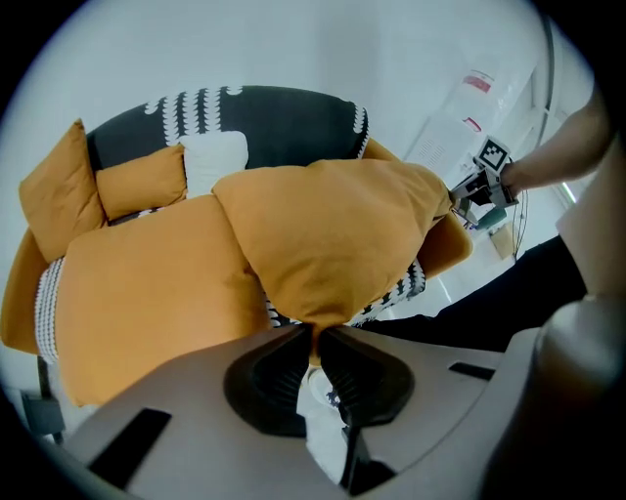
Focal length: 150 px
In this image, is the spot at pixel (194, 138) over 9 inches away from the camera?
yes
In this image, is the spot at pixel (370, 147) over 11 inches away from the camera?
yes
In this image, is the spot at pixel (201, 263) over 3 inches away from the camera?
yes
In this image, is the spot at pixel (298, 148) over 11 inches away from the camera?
yes
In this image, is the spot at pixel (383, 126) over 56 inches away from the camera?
no
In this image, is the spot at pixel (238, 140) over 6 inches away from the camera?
yes
